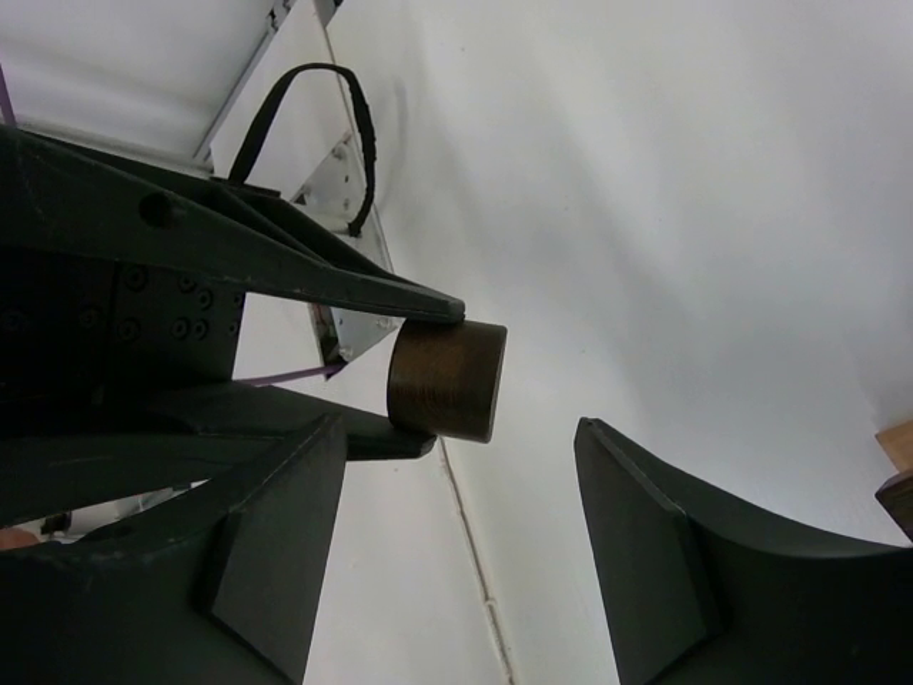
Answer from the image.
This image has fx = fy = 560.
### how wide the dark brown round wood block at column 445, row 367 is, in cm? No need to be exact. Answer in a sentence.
The physical width of the dark brown round wood block at column 445, row 367 comes out to 3 centimeters.

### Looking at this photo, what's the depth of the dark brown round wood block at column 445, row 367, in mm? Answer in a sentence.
Relative to the camera, the dark brown round wood block at column 445, row 367 sits at a depth of 155 millimeters.

